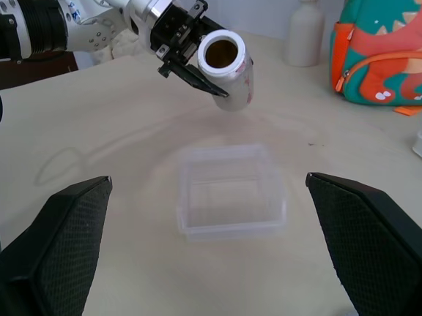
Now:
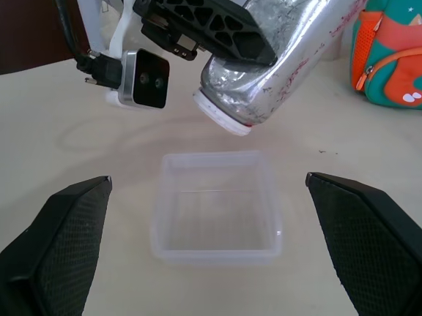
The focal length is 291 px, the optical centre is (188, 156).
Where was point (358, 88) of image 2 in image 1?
[337, 89]
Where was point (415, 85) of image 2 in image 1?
[385, 85]
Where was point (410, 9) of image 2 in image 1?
[376, 21]
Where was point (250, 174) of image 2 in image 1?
[252, 165]
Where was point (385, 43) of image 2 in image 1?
[357, 50]
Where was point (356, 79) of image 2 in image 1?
[335, 82]
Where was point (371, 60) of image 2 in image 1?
[347, 65]
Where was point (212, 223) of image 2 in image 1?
[223, 206]
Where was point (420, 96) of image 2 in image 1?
[389, 94]
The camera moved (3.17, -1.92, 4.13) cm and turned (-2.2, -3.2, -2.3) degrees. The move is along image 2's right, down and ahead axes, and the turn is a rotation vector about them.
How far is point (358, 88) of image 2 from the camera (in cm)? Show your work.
Same point in image 1: (337, 89)
Lens distortion: small
With the camera's turn undone = (337, 89) rotated by (2.2, 3.2, 2.3) degrees = (363, 81)
Shift in y = 81 - 88 = -7 px, too small to triangulate
Depth ≈ 41.9 cm
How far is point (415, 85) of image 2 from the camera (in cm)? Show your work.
Same point in image 1: (385, 85)
Lens distortion: too large to triangulate
Depth ≈ 37.6 cm
